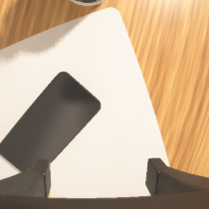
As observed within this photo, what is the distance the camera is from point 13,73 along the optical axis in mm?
287

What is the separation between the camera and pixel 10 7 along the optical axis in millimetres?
273

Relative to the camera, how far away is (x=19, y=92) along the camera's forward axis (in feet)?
0.955

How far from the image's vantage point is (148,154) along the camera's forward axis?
31.9 cm

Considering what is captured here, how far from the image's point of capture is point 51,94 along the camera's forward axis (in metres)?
0.287

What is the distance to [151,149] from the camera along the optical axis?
318mm

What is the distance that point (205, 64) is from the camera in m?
0.305

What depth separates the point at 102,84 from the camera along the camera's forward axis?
0.298 metres
